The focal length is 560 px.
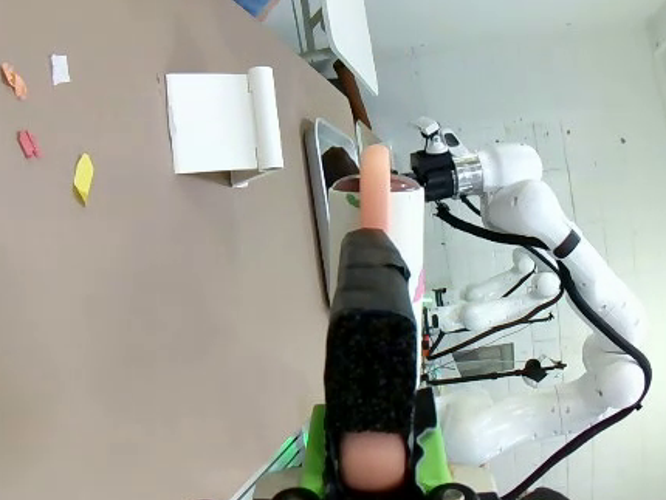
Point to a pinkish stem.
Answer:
(374, 191)

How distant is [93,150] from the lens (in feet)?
1.347

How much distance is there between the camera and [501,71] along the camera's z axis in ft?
12.341

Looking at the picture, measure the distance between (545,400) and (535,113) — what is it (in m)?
3.132

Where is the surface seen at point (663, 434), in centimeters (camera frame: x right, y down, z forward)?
(246.8, 137.0, 354.5)

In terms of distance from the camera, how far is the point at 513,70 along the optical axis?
3.730 m

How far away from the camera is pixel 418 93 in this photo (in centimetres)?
398.3

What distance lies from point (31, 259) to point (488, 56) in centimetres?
393.9

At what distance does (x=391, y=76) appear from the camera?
13.240 feet

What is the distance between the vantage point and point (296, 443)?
29.50 inches

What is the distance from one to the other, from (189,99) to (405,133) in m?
3.646

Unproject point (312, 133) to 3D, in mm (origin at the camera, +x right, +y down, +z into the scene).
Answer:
(-35, -196, 938)

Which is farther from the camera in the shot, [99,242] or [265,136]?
[265,136]

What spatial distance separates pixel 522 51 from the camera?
3.689 meters

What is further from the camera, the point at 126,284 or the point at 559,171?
the point at 559,171

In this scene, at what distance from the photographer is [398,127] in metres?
4.060

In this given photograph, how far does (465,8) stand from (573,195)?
147.6cm

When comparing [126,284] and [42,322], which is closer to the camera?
[42,322]
